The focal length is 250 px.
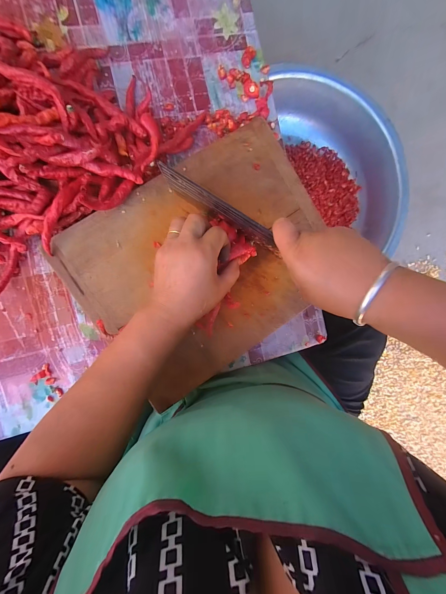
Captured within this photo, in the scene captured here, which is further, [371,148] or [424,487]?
[371,148]

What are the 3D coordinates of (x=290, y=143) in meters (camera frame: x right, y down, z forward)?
(0.223, -0.505, 0.806)

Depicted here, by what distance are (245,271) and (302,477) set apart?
245 mm

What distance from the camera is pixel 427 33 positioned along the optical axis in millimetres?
827

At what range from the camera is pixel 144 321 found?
25.2 cm

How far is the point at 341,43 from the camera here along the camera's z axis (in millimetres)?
847

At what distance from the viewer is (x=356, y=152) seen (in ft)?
2.553

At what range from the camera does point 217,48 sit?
0.347 m

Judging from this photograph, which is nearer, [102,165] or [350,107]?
[102,165]

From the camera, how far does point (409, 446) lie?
92.0 centimetres

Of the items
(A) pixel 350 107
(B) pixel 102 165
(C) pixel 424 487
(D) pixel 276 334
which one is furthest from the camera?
(A) pixel 350 107

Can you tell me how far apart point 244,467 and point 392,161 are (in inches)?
35.35

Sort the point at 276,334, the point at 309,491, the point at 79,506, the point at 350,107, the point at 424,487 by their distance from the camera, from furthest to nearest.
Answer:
the point at 350,107 > the point at 276,334 > the point at 79,506 > the point at 424,487 > the point at 309,491

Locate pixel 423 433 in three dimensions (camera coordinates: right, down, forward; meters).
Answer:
(0.767, 0.523, 0.942)

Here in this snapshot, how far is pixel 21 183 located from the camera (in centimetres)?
28.9

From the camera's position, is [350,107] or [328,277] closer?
[328,277]

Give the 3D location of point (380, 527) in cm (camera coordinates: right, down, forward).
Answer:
(8.4, 12.3, 13.1)

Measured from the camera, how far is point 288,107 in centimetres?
73.4

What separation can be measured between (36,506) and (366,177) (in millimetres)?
1014

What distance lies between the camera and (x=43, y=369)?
328mm

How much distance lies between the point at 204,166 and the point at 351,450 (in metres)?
0.341

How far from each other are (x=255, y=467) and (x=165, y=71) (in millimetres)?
465

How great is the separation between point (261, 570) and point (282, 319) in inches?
10.15
